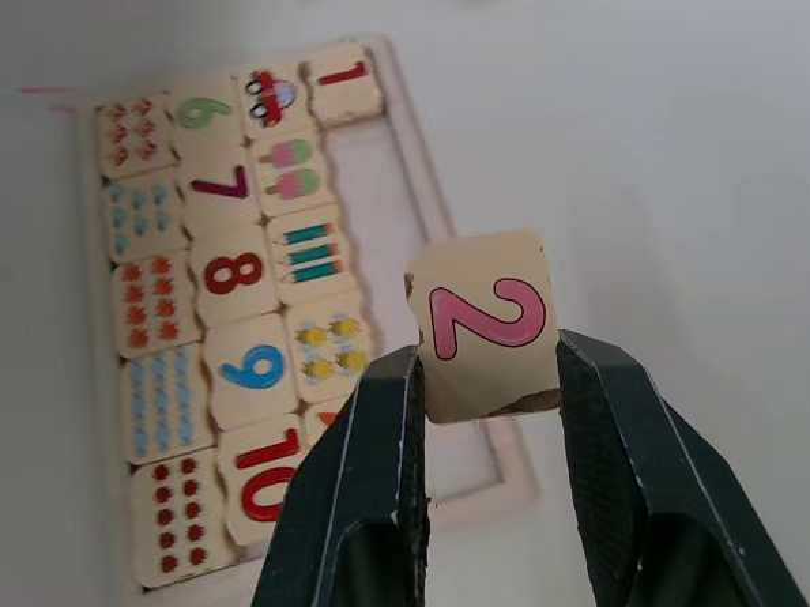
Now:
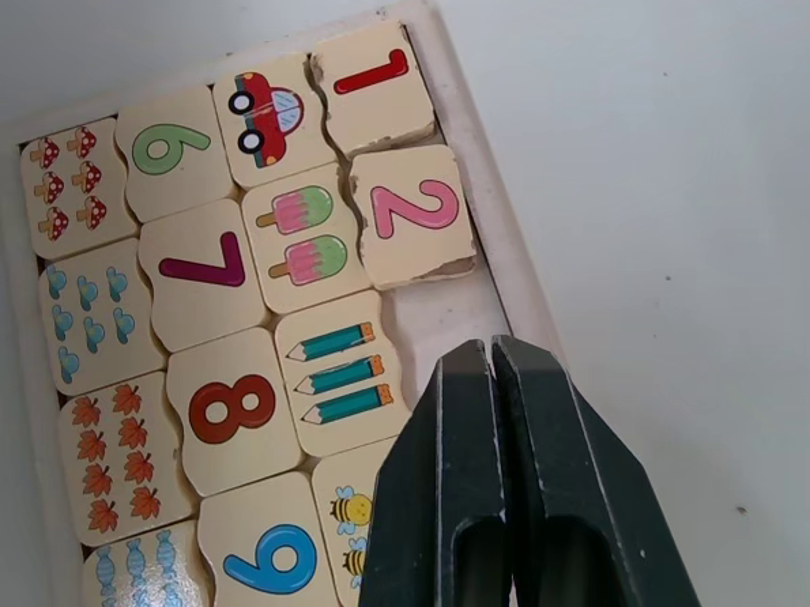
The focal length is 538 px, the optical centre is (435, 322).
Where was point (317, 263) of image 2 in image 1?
[299, 186]
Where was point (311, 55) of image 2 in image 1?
[303, 61]
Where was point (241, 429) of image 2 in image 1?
[239, 285]
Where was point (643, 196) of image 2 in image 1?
[517, 157]
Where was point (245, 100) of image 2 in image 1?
[257, 86]
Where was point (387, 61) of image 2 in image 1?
[353, 68]
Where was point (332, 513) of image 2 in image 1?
[298, 338]
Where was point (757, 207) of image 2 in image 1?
[590, 167]
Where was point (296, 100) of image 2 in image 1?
[291, 88]
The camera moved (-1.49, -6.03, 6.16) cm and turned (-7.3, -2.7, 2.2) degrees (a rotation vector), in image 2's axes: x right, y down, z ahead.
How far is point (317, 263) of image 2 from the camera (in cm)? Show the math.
In image 1: (299, 186)
Lens distortion: small
Without the rotation = (299, 186) rotated by (7.3, 2.7, -2.2) degrees = (314, 117)
Parallax in y = 117 - 263 = -146 px
Pixels from centre = 117 - 322 = -205 px
Depth = (focal length * move down - pixels from centre * move ahead) / parallax = (538 * (-6.03) - (-205) * 6.16) / (-146) = (-3244.14 - (-1262.8)) / (-146) = -1981.34 / (-146) = 13.6 cm
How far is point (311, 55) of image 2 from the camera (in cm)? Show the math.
In image 1: (303, 61)
Lens distortion: small
Without the rotation = (303, 61) rotated by (7.3, 2.7, -2.2) degrees = (309, -21)
Parallax in y = -21 - 55 = -76 px
Pixels from centre = -21 - 322 = -343 px
Depth = (focal length * move down - pixels from centre * move ahead) / parallax = (538 * (-6.03) - (-343) * 6.16) / (-76) = (-3244.14 - (-2112.88)) / (-76) = -1131.26 / (-76) = 14.9 cm
